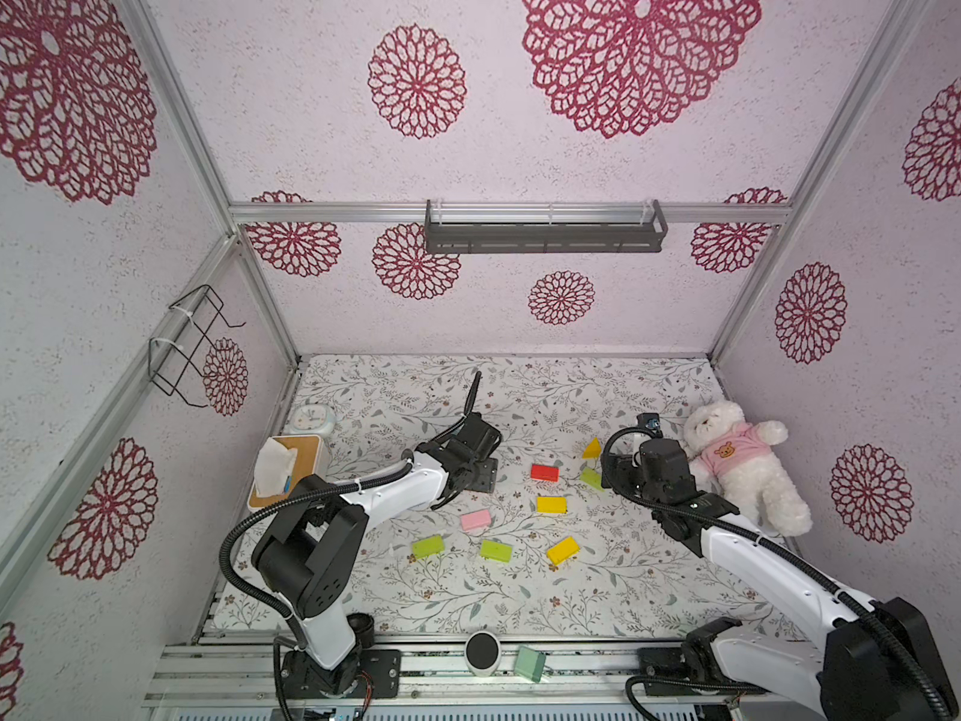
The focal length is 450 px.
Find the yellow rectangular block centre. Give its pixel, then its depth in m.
(544, 504), 0.965 m
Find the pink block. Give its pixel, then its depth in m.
(475, 519), 0.929 m
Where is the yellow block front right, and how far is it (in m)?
(565, 549), 0.893 m
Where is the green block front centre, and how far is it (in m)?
(490, 550), 0.894 m
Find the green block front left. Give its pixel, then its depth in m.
(435, 544), 0.904 m
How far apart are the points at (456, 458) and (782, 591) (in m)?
0.434
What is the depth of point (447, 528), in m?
0.928
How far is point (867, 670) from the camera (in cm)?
40.0
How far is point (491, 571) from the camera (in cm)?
86.9
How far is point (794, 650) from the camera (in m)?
0.543
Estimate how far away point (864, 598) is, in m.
0.447
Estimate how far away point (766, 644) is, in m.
0.583
